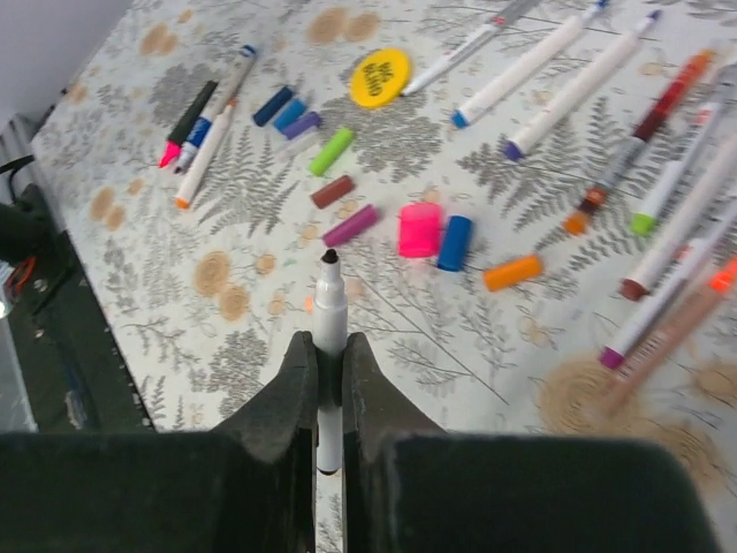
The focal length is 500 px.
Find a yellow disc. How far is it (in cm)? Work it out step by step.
Position in the image: (381, 74)
Endpoints: (355, 102), (403, 54)
Size in pixels = √((403 − 355)² + (102 − 54)²) = 68 px
True size ≈ 4.9 cm
Depth = focal length × true size / size in pixels = 500 × 4.9 / 68 = 36.0 cm
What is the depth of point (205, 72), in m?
0.515
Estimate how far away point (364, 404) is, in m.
0.090
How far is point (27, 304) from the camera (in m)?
0.550
